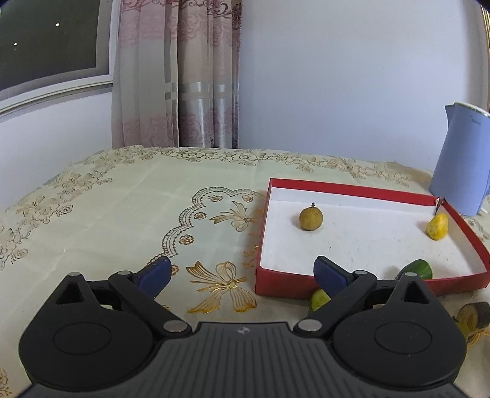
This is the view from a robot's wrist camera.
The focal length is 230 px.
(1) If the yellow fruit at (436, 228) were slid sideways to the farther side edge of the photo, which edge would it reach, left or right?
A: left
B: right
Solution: A
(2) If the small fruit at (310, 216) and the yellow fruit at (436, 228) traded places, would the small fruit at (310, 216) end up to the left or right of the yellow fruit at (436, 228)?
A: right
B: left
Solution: A
